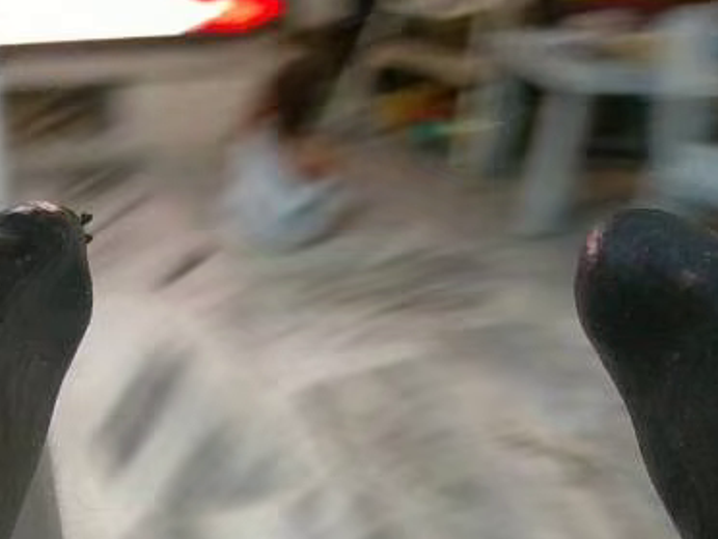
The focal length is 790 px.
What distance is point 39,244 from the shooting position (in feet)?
0.26

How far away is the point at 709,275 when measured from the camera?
8.3 cm

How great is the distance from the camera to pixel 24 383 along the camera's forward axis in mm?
77

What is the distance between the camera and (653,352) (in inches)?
3.53

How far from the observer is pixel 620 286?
0.10 m

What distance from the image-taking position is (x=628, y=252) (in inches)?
3.76

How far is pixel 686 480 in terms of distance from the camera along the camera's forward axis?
0.09 m
